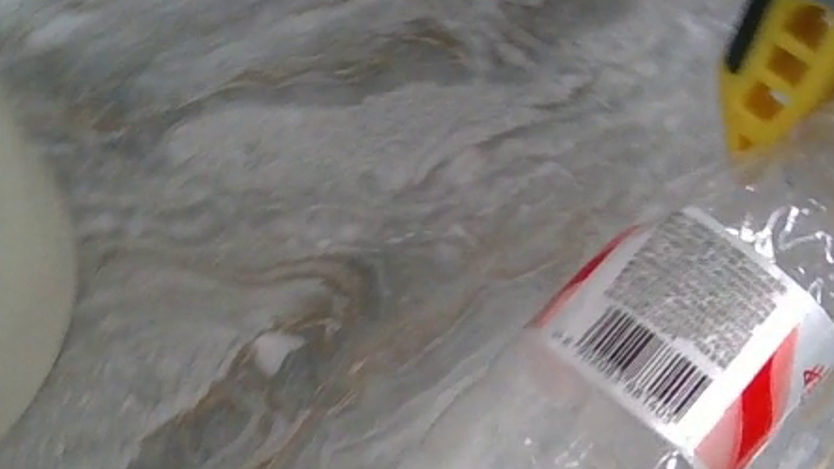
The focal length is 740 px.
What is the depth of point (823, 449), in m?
0.336
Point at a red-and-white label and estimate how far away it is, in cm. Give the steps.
Position in the image: (681, 323)
Edges: (600, 252), (787, 414)
Size in the image = √((787 − 600)² + (414 − 252)²) = 247 px
Actual size ≈ 5.6 cm
Depth = focal length × actual size / size in the image = 740 × 5.6 / 247 = 16.8 cm
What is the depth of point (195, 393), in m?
0.319
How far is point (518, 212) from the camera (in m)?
0.369
